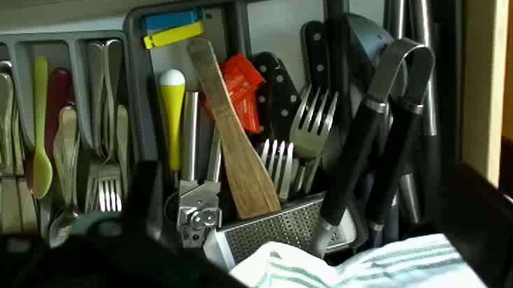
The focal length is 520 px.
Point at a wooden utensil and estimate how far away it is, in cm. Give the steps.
Location: (253, 192)
Opposite edges: (206, 39), (260, 214)
Apparent size = sqrt((260 - 206)^2 + (214 - 39)^2) = 183 px
True size ≈ 20.0 cm
Depth = focal length * true size / apparent size = 520 * 20.0 / 183 = 56.8 cm
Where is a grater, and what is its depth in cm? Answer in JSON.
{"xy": [284, 227], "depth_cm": 57.2}
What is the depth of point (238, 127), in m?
0.547
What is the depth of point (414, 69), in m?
0.488
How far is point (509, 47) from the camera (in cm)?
126.4
